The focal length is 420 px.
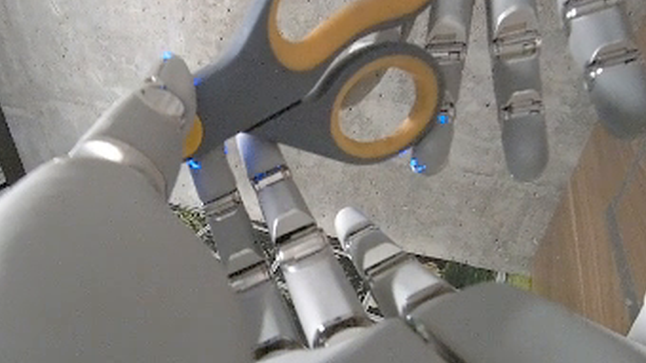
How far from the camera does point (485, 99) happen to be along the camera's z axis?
833 millimetres

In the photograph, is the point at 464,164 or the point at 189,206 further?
the point at 189,206

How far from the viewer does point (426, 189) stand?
931mm

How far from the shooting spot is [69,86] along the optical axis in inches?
43.48

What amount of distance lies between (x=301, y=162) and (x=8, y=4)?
0.894 m

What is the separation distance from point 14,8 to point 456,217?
3.947 feet

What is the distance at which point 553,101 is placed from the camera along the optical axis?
31.81 inches

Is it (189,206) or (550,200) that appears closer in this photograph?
(550,200)

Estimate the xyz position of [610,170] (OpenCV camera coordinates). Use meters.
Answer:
(0.356, -0.005, 0.662)

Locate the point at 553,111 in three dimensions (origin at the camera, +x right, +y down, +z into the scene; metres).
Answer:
(0.353, -0.095, 0.814)

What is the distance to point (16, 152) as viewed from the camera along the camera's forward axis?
4.278ft

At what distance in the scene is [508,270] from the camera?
953 millimetres

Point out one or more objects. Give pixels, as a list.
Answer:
- scissors (333, 33)

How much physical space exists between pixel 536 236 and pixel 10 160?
152.5 cm

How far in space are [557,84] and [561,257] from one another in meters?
0.249

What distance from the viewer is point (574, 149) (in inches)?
32.70

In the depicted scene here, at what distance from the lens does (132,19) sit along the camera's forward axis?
95.9 centimetres

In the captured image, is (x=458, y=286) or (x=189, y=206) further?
(x=189, y=206)
